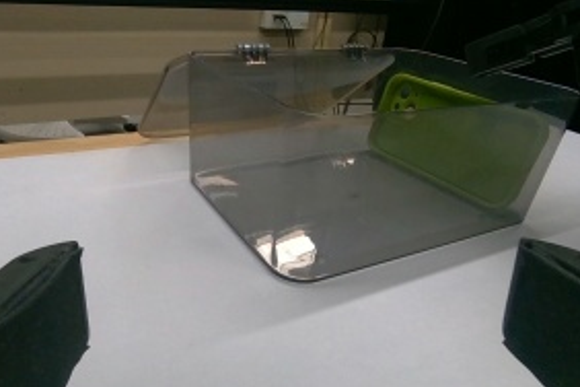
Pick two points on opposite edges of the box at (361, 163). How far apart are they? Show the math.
Physical size ~ 25.6 cm
Opposite edges: (189, 160), (545, 168)
Size in the image = sqrt((545 - 189)**2 + (168 - 160)**2) = 356 px
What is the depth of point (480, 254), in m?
0.299
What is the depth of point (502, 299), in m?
0.257
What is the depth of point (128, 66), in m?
1.371
